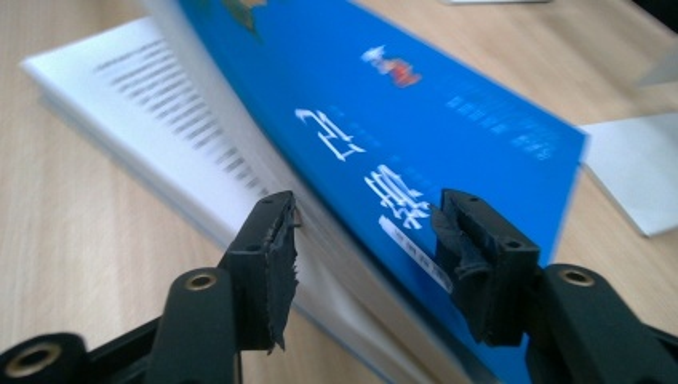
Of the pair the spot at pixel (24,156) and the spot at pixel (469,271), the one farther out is the spot at pixel (24,156).
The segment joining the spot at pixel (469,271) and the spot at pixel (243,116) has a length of 12.2cm.
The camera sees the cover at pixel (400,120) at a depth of 17.2cm.
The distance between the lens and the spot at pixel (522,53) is 28.6cm.
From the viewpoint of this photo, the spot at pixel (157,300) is 13.5cm away.
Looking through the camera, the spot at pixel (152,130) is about 16.3cm away.
